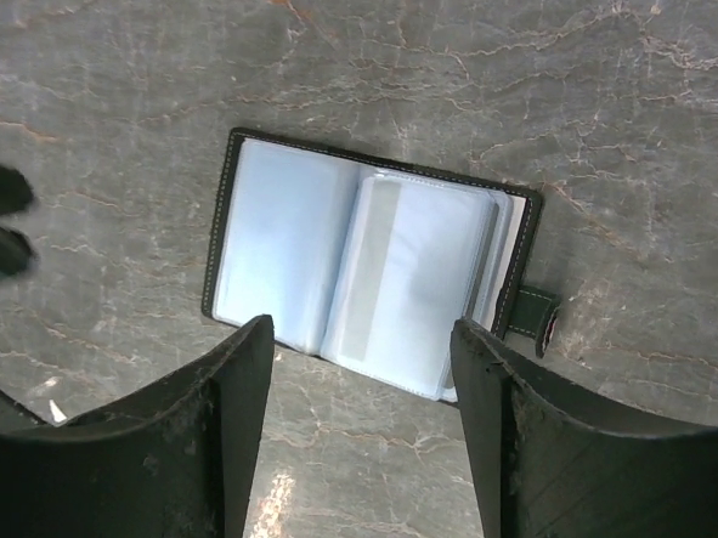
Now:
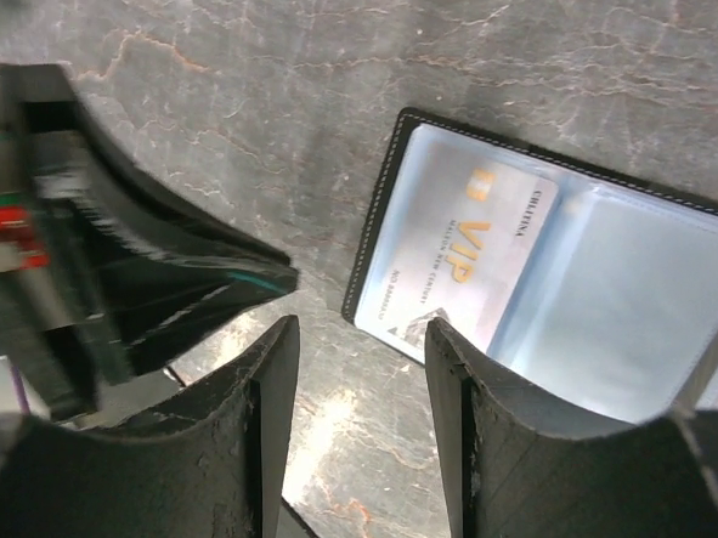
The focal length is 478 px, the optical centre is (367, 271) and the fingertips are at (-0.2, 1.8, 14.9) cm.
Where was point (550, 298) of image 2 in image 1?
[360, 259]
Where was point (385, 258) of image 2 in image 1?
[232, 252]
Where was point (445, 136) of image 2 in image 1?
[266, 151]
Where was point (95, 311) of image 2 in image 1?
out of view
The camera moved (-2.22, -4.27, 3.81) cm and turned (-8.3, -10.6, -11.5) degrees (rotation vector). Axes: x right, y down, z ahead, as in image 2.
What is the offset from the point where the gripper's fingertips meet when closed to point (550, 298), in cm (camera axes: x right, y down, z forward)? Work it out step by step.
Match in image 1: (360, 259)
Lens distortion: small
With the camera's turn undone = (360, 259) rotated by (8.3, 10.6, 11.5) degrees = (459, 196)
Shift in y = 196 - 298 = -102 px
Pixels from centre = 196 - 271 = -75 px
Depth = (focal length * move down - pixels from centre * move ahead) / shift = (478 * (-4.27) - (-75) * 3.81) / (-102) = (-2041.06 - (-285.75)) / (-102) = -1755.31 / (-102) = 17.2 cm
Right of the camera = (x - centre x) * depth / focal length = (550 - 367) * 17.2 / 478 = 6.6 cm
Down from the camera = (y - centre y) * depth / focal length = (298 - 271) * 17.2 / 478 = 1.0 cm
Offset = (right, down, depth) - fingertips = (6.6, 1.0, 17.2) - (-0.2, 1.8, 14.9) = (6.8, -0.8, 2.3) cm
Between the fingers? no
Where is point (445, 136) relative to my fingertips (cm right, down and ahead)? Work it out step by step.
Match in image 1: (266, 151)
Lens distortion: small
With the camera's turn undone = (266, 151) rotated by (8.3, 10.6, 11.5) degrees = (386, 67)
Shift in y = 67 - 136 = -69 px
Pixels from centre = 67 - 271 = -204 px
Depth = (focal length * move down - pixels from centre * move ahead) / shift = (478 * (-4.27) - (-204) * 3.81) / (-69) = (-2041.06 - (-777.24)) / (-69) = -1263.82 / (-69) = 18.3 cm
Right of the camera = (x - centre x) * depth / focal length = (445 - 367) * 18.3 / 478 = 3.0 cm
Down from the camera = (y - centre y) * depth / focal length = (136 - 271) * 18.3 / 478 = -5.2 cm
Offset = (right, down, depth) - fingertips = (3.0, -5.2, 18.3) - (-0.2, 1.8, 14.9) = (3.2, -7.0, 3.4) cm
Between the fingers? no
